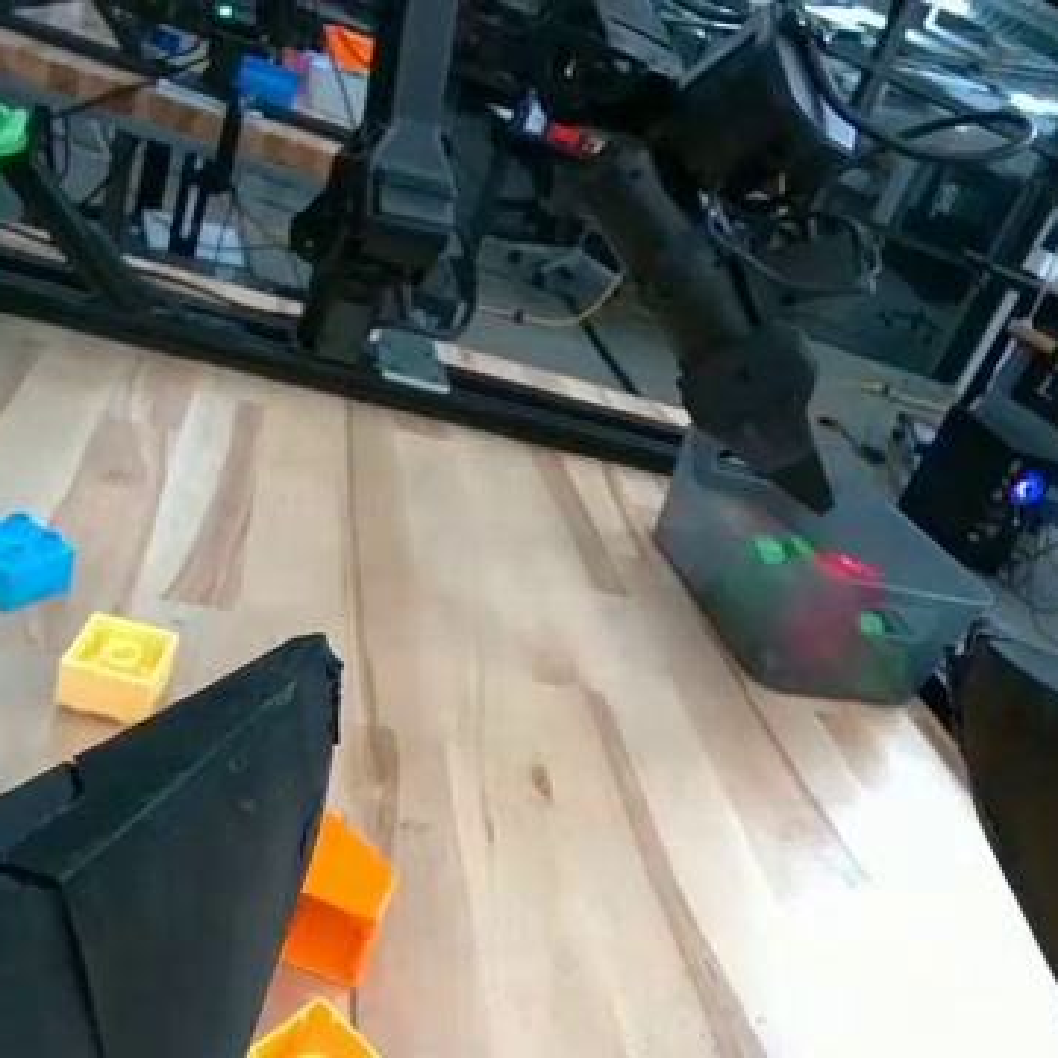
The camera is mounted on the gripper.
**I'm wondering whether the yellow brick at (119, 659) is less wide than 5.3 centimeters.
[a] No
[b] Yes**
[b] Yes

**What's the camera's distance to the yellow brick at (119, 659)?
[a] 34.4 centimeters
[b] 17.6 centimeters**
[a] 34.4 centimeters

